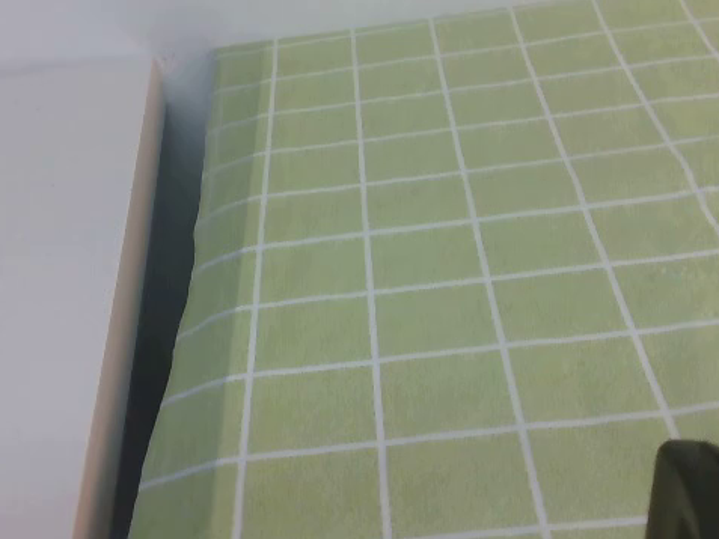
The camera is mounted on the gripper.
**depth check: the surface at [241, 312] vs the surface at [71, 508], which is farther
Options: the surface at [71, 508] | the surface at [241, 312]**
the surface at [241, 312]

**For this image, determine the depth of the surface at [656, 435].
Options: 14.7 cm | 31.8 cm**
31.8 cm

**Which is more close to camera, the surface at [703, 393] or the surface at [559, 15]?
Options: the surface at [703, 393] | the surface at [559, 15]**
the surface at [703, 393]

